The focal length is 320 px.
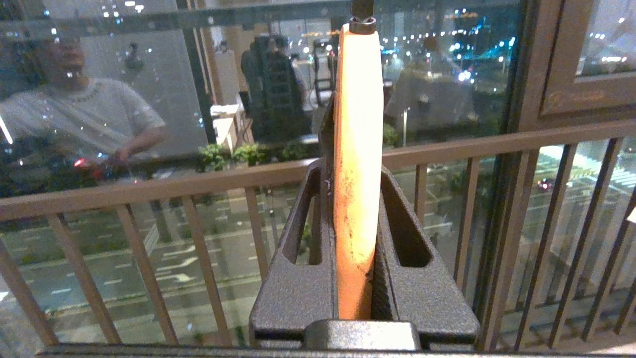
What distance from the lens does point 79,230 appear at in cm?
65.0

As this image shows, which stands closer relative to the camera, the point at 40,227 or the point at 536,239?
the point at 40,227

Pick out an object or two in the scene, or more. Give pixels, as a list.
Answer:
- wooden hanger (355, 164)

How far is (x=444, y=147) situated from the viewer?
0.707m

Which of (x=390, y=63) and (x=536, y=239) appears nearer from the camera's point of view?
(x=390, y=63)

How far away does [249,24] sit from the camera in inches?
24.22

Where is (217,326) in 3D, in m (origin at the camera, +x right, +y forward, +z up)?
(-0.254, 0.786, -0.357)

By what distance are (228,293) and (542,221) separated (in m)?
0.851

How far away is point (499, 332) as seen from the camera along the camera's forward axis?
38.64 inches

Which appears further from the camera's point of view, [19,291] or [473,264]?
[473,264]

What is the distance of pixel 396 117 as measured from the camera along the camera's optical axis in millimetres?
736

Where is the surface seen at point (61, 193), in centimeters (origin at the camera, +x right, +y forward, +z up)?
(-51.0, 62.6, -2.4)

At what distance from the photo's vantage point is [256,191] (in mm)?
683

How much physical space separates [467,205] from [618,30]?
1.667ft

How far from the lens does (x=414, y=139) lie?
0.767m

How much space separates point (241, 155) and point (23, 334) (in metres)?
0.654

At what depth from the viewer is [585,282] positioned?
1008 millimetres

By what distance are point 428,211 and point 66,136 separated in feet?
2.614
